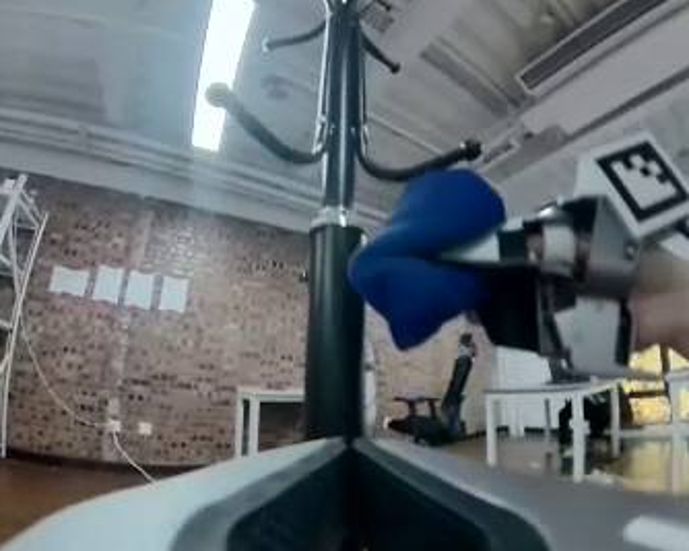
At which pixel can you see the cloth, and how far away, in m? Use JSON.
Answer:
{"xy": [423, 258], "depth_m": 0.190}

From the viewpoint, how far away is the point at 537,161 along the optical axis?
221.9 cm

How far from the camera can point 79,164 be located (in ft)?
6.634

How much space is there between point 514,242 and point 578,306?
54mm

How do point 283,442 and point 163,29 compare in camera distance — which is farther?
point 283,442

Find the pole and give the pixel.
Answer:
[331, 325]

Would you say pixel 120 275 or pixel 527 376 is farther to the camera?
pixel 527 376

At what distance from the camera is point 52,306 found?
171.2 cm

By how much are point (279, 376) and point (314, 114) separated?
211.5 cm

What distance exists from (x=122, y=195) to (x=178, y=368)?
1483 millimetres

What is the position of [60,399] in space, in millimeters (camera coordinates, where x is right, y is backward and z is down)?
(-1931, -1575, 831)

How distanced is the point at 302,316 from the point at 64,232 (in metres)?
2.065

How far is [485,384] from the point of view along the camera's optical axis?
376.9cm

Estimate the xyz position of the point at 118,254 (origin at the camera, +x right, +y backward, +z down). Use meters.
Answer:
(-1.718, -2.057, -0.171)

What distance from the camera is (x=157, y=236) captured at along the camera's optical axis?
2257 mm

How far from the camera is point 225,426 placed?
210.8 centimetres

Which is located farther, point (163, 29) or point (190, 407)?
point (190, 407)

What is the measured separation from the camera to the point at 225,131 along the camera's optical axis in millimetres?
2386

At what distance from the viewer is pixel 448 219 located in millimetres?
185
